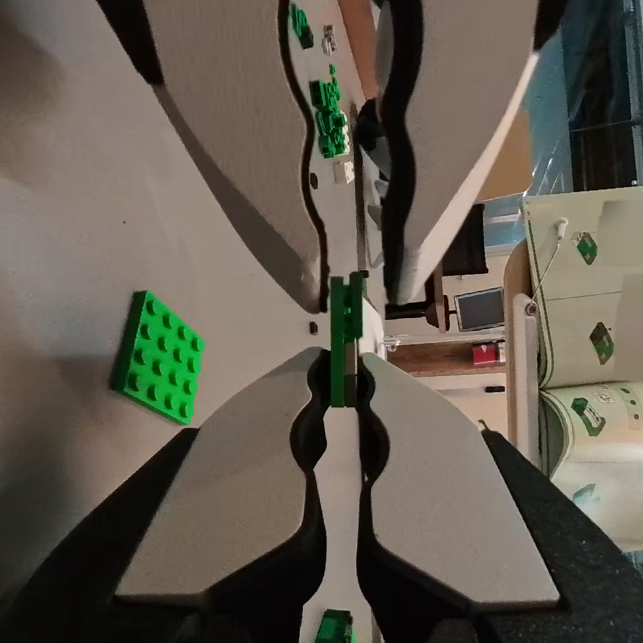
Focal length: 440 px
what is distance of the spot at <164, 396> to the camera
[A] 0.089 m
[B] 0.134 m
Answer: B
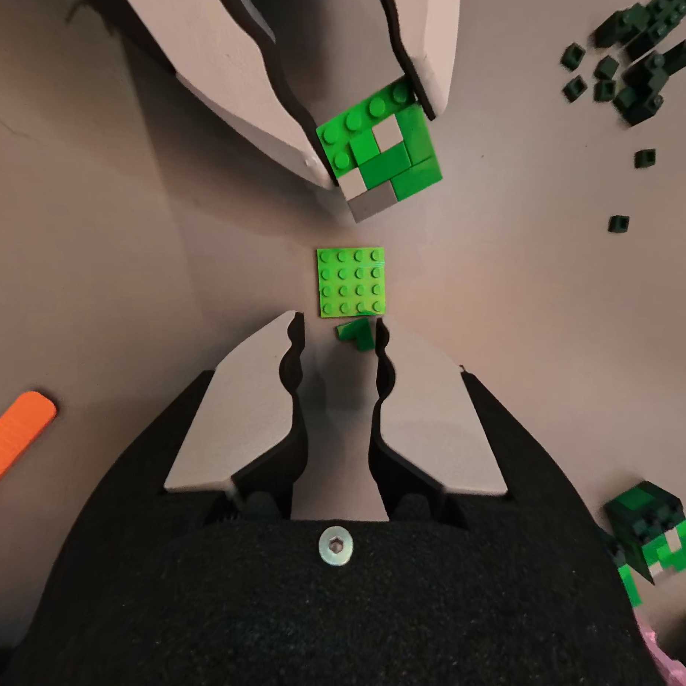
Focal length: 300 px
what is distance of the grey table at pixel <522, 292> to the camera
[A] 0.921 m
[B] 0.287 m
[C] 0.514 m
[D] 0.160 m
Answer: D
